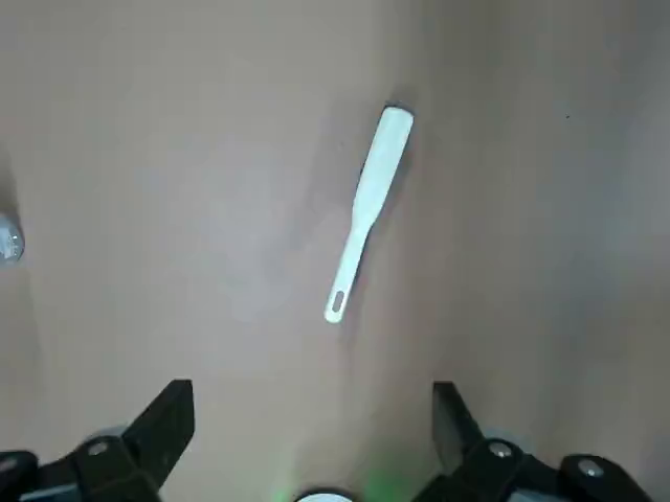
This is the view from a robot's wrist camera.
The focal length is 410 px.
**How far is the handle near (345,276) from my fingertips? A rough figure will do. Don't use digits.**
thirty-seven centimetres

